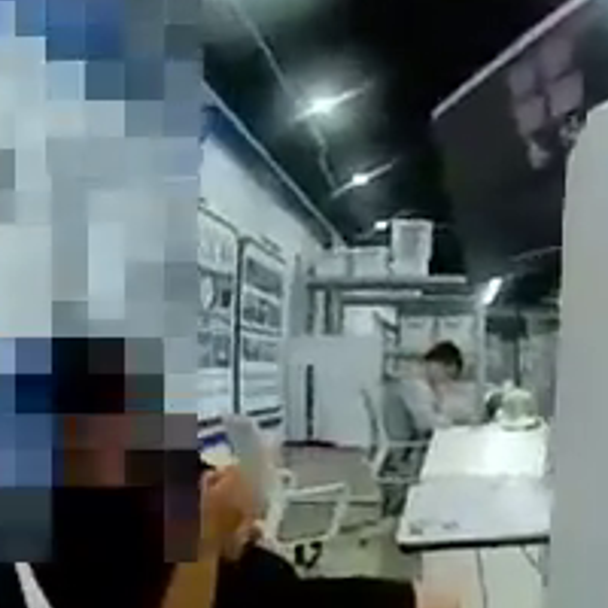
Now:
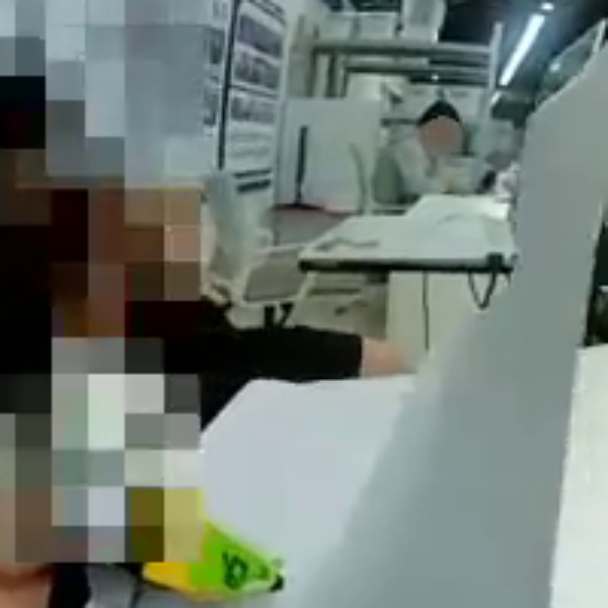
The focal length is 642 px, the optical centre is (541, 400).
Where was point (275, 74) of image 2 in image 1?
[277, 313]
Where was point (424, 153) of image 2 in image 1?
[429, 389]
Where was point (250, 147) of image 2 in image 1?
[260, 386]
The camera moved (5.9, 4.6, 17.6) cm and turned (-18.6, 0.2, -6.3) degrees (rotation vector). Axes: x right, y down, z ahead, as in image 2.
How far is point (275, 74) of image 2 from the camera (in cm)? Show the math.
In image 1: (277, 313)
Lens distortion: too large to triangulate
Estimated depth ≈ 350.1 cm
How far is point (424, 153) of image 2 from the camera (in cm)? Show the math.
In image 1: (429, 389)
Lens distortion: too large to triangulate
Estimated depth ≈ 334.8 cm
